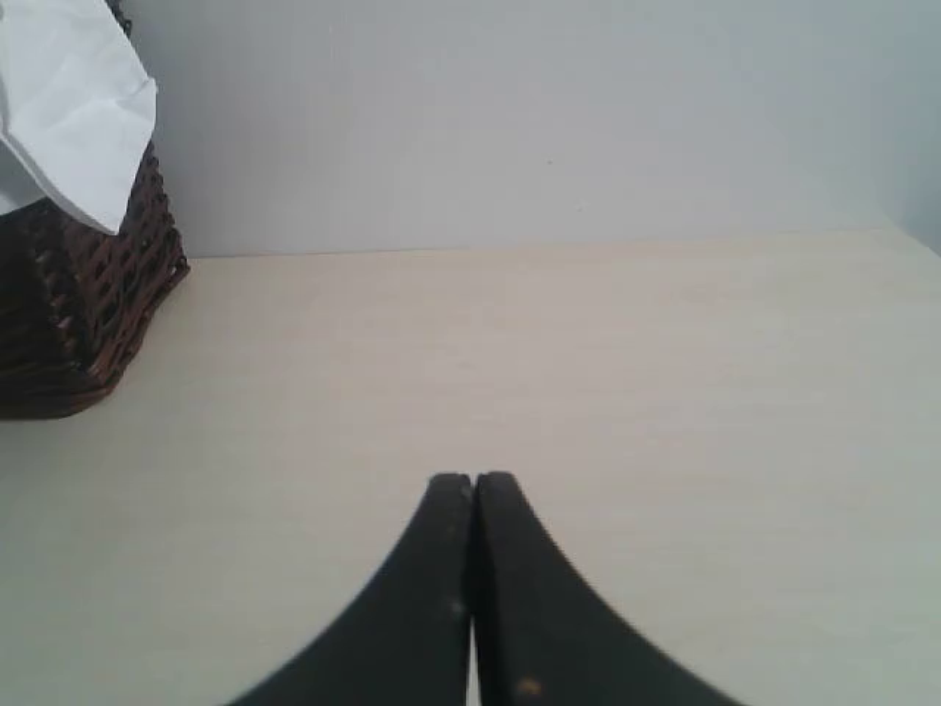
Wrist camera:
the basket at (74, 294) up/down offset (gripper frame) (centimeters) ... down: 6.5
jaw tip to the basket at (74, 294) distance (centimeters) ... 40.9
